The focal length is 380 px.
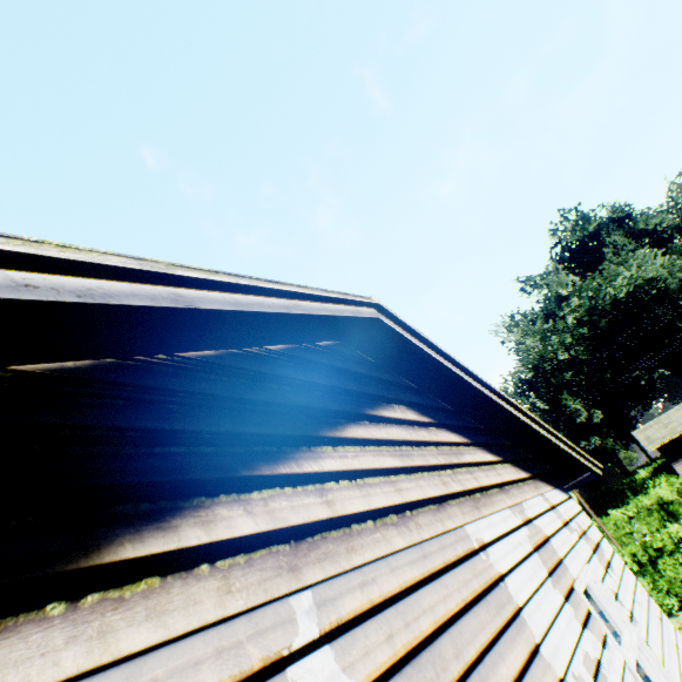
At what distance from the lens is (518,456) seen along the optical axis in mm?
6091

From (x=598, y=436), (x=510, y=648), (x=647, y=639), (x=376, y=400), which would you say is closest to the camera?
(x=510, y=648)

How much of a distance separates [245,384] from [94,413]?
99 centimetres

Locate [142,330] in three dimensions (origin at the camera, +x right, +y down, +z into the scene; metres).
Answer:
(-1.01, -0.05, 1.92)

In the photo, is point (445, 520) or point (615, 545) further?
point (615, 545)

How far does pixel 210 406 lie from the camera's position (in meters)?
2.18

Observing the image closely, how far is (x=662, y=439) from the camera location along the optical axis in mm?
36247

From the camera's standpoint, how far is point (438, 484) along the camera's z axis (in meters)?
3.47

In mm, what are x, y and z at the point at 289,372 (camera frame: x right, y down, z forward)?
(-417, 266, 3026)

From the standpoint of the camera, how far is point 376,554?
226 centimetres

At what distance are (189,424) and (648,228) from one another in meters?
73.4

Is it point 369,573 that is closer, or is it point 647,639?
point 369,573

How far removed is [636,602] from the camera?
511cm

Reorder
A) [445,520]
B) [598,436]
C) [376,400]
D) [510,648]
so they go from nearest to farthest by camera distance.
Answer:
[510,648], [445,520], [376,400], [598,436]

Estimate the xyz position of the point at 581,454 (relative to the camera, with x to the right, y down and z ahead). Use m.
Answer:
(4.52, 2.16, 6.98)

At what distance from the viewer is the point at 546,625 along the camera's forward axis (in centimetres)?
306

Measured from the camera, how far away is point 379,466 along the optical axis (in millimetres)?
2982

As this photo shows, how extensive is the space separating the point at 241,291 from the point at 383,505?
177 centimetres

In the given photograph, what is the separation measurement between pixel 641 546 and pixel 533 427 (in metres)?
11.7

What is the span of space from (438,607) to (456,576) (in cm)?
41

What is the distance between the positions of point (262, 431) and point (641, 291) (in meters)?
59.7

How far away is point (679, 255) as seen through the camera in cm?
5619

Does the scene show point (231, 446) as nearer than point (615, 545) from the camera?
Yes
